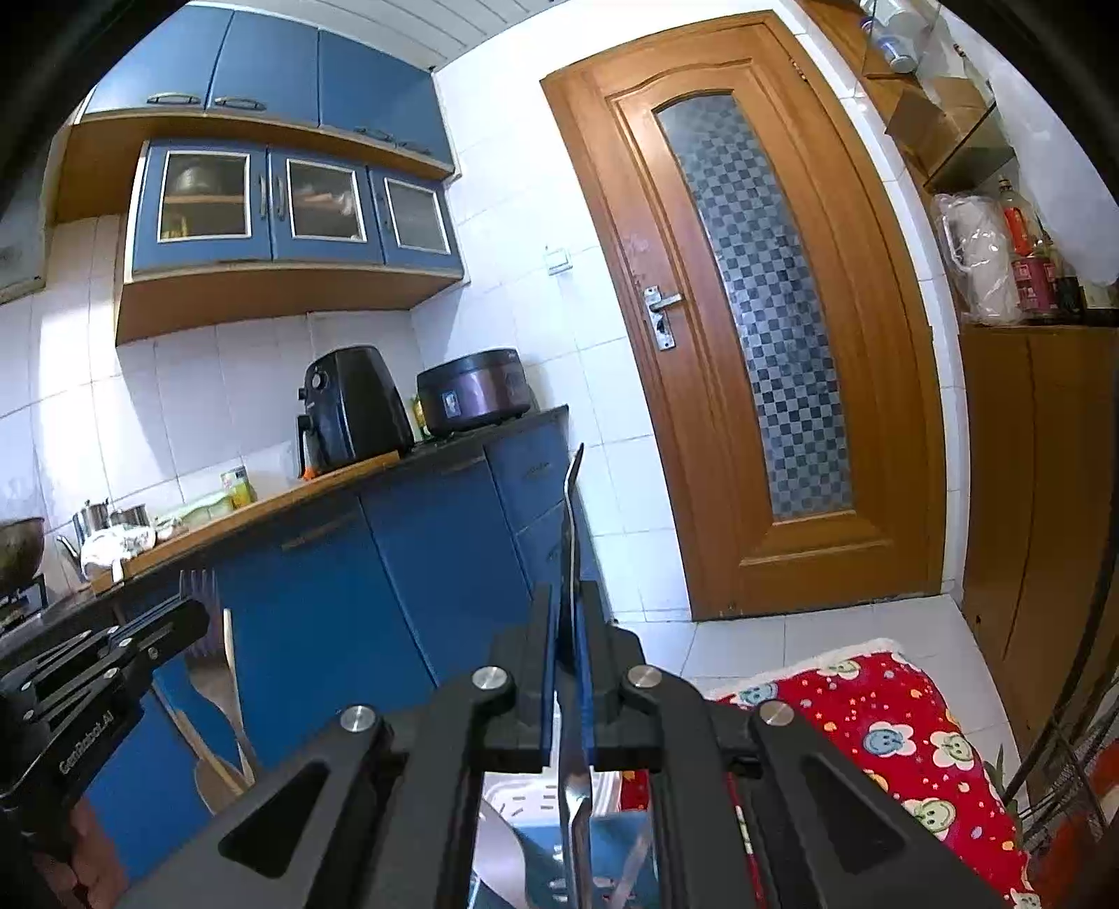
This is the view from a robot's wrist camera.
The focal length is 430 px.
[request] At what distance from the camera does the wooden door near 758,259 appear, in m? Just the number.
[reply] 0.936
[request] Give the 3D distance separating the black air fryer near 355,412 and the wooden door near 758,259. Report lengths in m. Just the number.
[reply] 1.078
